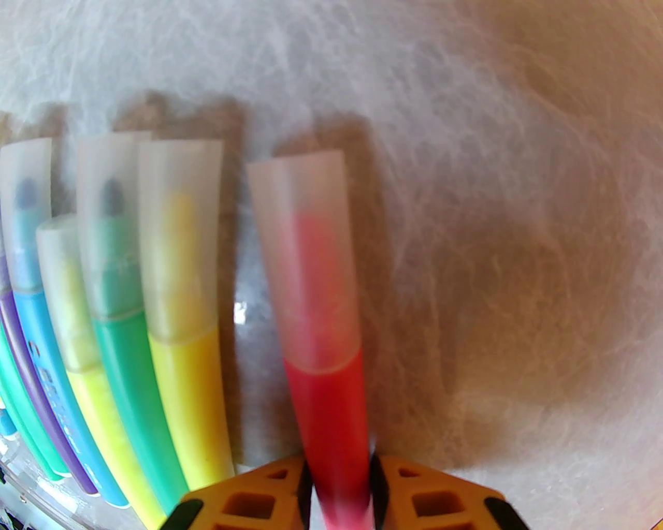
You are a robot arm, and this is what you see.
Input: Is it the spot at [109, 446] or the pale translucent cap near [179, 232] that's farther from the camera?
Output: spot at [109, 446]
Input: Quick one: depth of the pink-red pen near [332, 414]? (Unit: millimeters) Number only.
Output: 63
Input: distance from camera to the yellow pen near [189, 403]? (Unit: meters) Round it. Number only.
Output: 0.07
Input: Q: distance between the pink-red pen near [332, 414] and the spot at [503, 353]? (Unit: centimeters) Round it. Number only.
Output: 4
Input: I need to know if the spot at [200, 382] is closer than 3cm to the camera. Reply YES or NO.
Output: NO.
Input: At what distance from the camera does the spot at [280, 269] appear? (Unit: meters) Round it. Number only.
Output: 0.05
